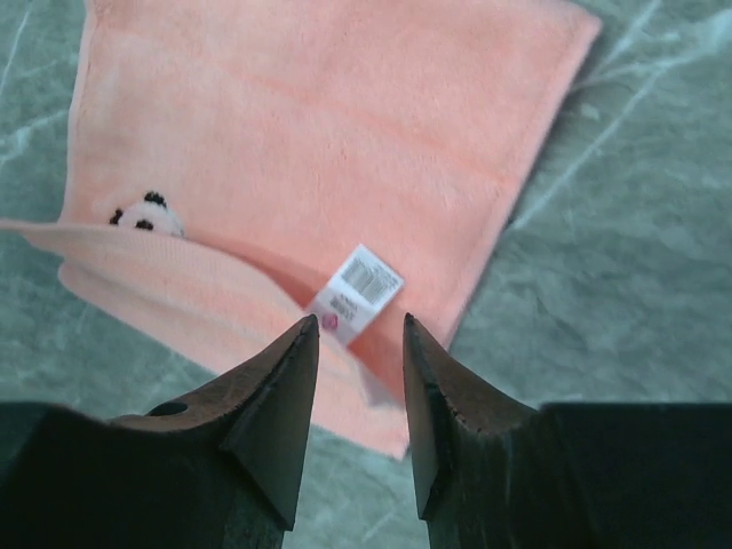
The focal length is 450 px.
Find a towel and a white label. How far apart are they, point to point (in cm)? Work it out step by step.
Towel: at (255, 137), depth ≈ 24.0 cm
White label: at (364, 285), depth ≈ 23.1 cm
Difference across the image ≈ 9.8 cm
Depth difference = 24.0 - 23.1 = 0.9 cm
Straight-line distance = √(difference across the image² + depth difference²) = √(9.8² + 0.9²) = 9.8 cm
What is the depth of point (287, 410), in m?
0.101
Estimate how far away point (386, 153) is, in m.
0.223
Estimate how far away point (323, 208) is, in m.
0.237
